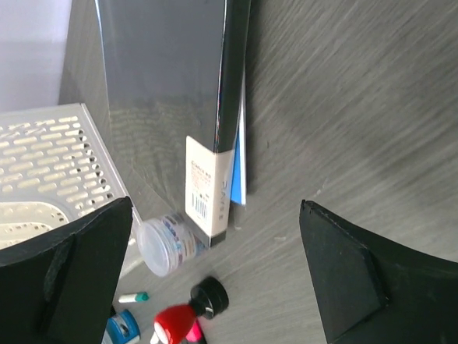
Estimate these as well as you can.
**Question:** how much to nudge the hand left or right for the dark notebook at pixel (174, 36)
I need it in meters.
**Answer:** From here, 0.03 meters to the left.

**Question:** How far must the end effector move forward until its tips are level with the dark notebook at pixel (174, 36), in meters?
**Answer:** I'd say 0.15 meters.

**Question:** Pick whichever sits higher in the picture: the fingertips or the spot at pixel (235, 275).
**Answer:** The fingertips are higher in the picture.

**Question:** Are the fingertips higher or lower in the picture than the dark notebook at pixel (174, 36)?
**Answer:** The fingertips are lower in the picture.

